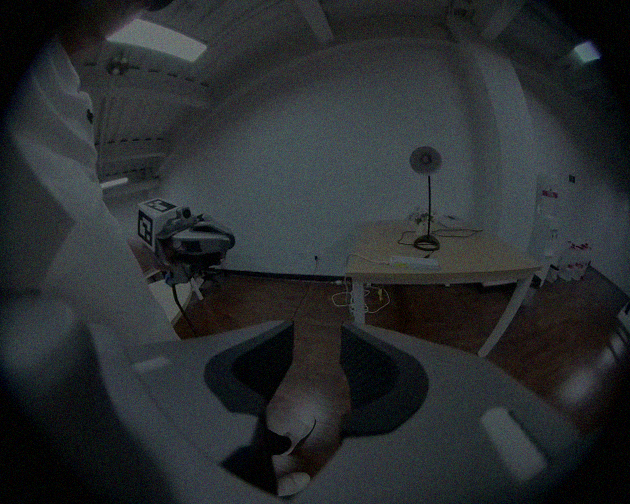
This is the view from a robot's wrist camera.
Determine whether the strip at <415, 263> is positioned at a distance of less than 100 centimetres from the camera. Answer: yes
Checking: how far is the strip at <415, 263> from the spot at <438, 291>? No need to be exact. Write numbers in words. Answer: one hundred twenty-three centimetres
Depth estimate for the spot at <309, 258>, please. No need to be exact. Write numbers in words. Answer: one hundred eighty-six centimetres
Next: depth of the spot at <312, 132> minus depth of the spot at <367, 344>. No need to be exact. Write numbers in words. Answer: one hundred nineteen centimetres
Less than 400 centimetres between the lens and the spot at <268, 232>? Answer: yes
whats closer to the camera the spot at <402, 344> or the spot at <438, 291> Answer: the spot at <402, 344>
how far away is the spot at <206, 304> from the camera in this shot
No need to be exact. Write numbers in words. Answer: one hundred eighty-one centimetres
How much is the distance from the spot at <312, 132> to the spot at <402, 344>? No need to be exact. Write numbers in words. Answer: one hundred seventy-two centimetres
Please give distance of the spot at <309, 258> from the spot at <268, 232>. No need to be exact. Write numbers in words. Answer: sixty-six centimetres
